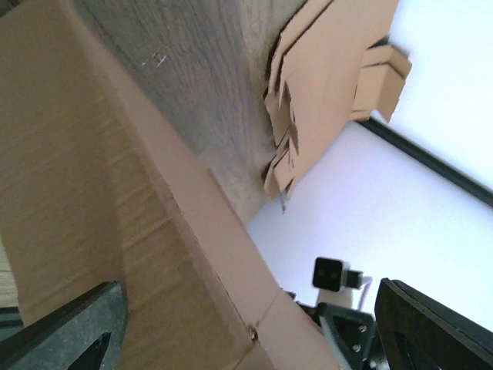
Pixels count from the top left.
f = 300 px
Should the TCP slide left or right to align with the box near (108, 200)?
Left.
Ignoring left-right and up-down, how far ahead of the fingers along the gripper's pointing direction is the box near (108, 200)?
0.02 meters.
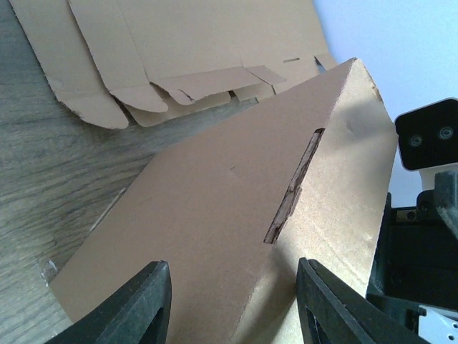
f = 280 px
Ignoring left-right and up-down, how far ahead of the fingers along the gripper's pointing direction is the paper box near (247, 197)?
0.05 meters.
